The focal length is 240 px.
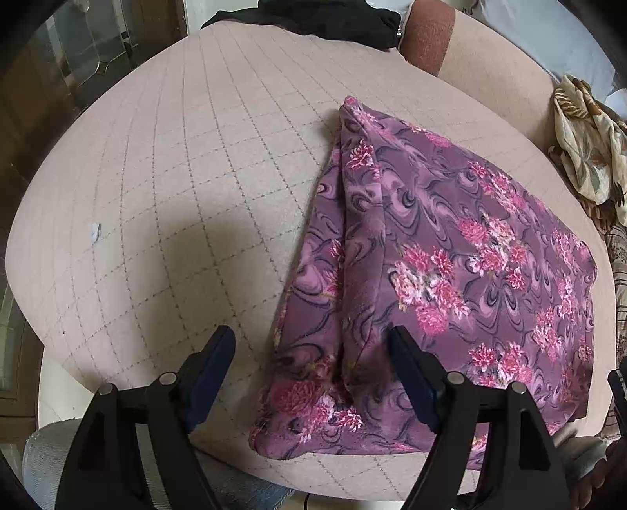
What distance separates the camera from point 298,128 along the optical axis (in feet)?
0.73

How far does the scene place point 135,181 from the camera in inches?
7.30

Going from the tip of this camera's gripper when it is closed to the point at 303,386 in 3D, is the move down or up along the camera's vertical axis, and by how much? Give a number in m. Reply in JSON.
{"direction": "down", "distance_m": 0.031}

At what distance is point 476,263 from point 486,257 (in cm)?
1.4

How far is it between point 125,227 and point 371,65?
1.529ft

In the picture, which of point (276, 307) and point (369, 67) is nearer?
point (276, 307)

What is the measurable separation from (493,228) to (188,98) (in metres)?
0.40

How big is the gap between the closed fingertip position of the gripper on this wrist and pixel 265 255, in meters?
0.07

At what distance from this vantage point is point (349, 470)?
4.92 inches

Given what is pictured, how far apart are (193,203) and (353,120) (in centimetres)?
15.4

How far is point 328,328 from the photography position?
133 millimetres

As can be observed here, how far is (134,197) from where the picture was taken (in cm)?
17.8

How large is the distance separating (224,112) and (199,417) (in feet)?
0.96

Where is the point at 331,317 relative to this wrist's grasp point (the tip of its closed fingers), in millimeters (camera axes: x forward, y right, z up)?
(7, 11, 4)

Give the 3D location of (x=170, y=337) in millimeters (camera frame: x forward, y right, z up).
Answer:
(141, -99, -50)

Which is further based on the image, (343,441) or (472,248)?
(472,248)

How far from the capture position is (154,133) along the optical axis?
21.6 cm

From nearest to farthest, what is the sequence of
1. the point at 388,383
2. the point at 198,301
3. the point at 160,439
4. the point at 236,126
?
the point at 160,439 < the point at 388,383 < the point at 198,301 < the point at 236,126

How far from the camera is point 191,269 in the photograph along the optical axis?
159 mm

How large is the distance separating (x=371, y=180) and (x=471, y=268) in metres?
0.10

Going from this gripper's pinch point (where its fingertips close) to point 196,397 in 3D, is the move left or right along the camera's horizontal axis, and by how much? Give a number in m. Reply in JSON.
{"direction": "left", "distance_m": 0.042}

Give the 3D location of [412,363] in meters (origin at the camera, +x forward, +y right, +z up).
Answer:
(0.091, 0.043, -0.042)

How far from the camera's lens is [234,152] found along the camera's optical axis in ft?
0.67

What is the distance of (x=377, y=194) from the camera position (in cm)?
16.1

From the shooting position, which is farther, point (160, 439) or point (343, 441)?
point (343, 441)

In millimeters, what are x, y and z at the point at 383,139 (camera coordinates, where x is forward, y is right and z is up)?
(188, 63, 110)

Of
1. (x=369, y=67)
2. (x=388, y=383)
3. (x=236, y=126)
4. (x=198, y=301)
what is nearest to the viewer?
(x=388, y=383)
